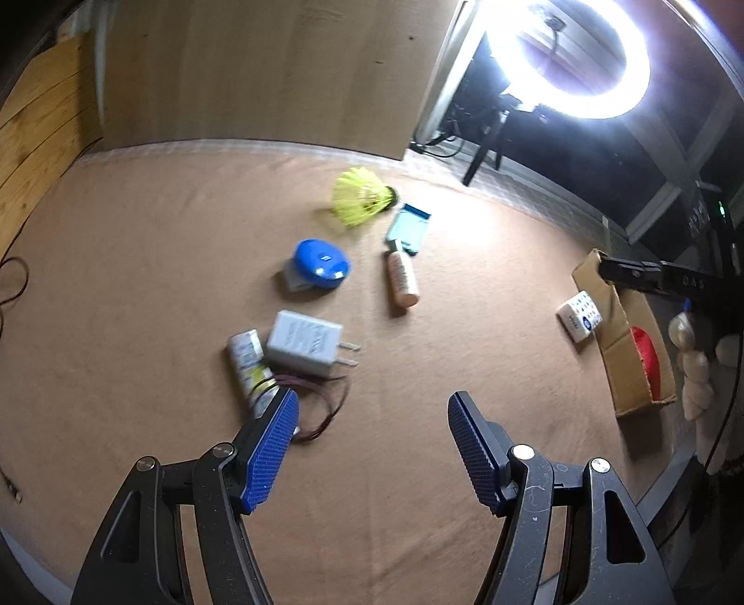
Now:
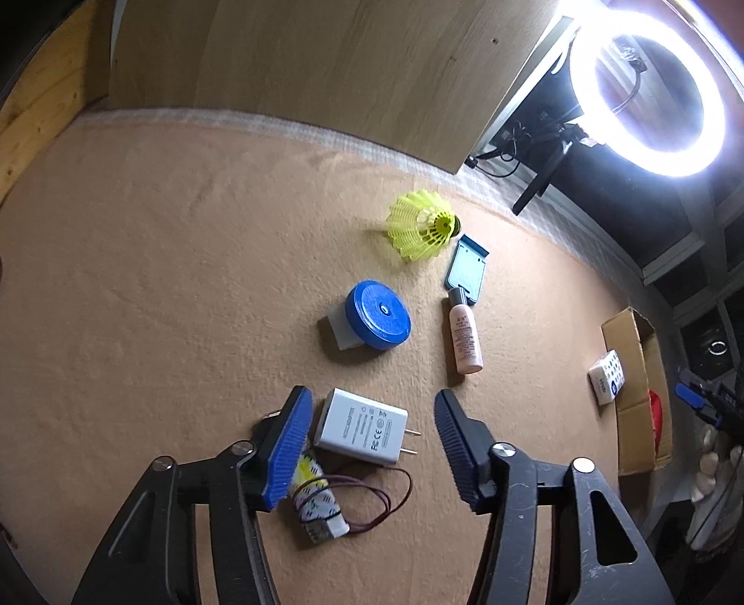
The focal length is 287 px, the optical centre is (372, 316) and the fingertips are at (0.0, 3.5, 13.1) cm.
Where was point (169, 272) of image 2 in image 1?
[165, 256]
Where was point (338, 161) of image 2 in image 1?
[294, 164]
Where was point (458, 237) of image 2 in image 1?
[400, 206]
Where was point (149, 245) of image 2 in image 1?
[149, 240]
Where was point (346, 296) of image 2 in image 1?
[295, 253]
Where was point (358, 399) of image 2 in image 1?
[299, 317]
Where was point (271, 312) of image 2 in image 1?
[239, 271]
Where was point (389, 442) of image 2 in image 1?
[325, 348]
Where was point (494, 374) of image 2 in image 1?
[439, 309]
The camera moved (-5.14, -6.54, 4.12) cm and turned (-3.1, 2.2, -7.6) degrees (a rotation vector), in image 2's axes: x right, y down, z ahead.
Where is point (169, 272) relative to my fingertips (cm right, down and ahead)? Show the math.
In image 1: (165, 256)
Lens distortion: too large to triangulate
Depth by eye ≈ 16.5 cm
Right of the camera ≈ -14.4 cm
Down from the camera ≈ -3.1 cm
From the fingertips = (right, down, depth) - fingertips = (-14.4, -3.1, 16.5) - (0.0, 3.5, 13.1) = (-14.4, -6.6, 3.4) cm
Would the fingertips close on that exact spot? no
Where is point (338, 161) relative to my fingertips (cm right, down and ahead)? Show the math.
In image 1: (294, 164)
Lens distortion: too large to triangulate
Depth by eye ≈ 28.0 cm
Right of the camera ≈ -3.7 cm
Down from the camera ≈ -17.0 cm
From the fingertips = (right, down, depth) - fingertips = (-3.7, -17.0, 28.0) - (0.0, 3.5, 13.1) = (-3.7, -20.5, 14.9) cm
Would the fingertips close on that exact spot? no
